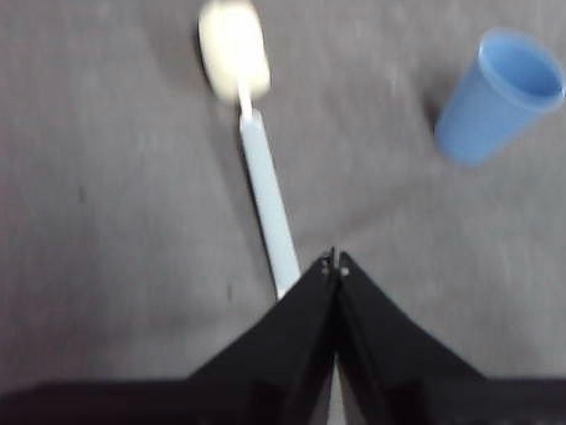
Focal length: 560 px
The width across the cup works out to 7.2cm.
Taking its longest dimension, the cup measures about 12.1cm.
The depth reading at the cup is 45.8cm.
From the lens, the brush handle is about 41.9cm away.
